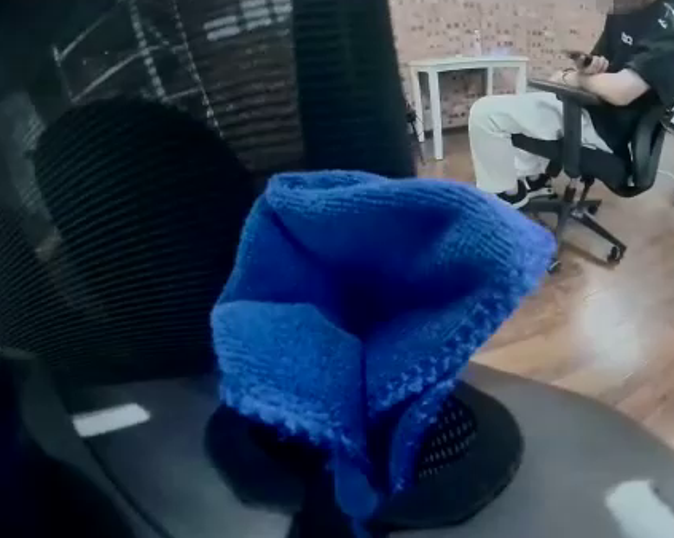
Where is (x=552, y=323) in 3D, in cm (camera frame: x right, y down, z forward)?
(75.0, 22.7, 66.4)

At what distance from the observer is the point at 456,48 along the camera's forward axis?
4.604 ft

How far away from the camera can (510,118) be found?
0.564 meters

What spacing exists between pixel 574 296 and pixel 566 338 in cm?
19.0

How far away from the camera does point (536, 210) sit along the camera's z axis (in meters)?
0.855

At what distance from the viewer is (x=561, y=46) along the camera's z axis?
113.6 cm

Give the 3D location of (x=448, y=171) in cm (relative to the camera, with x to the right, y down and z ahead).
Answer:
(82.6, -71.9, 156.6)

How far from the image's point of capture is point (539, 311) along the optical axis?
2.331 ft

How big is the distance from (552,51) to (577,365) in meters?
2.880

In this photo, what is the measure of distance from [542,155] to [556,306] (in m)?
0.563

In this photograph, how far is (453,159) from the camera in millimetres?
1642

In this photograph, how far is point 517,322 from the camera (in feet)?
2.379

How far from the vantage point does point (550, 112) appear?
0.475 m
